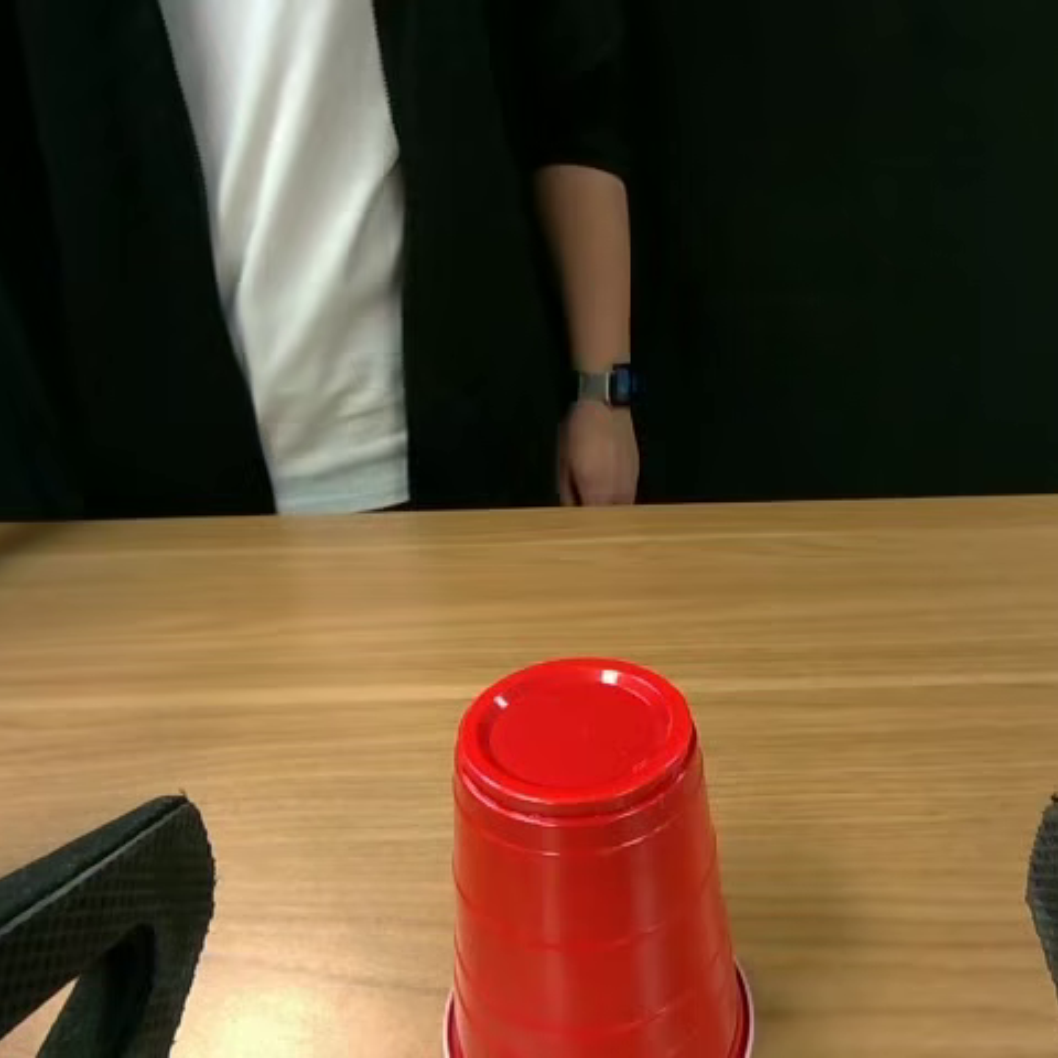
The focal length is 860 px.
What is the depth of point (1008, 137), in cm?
73.7
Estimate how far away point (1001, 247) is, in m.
0.771
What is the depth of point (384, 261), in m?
0.615
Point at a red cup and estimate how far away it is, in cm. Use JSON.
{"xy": [594, 946], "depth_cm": 21.3}
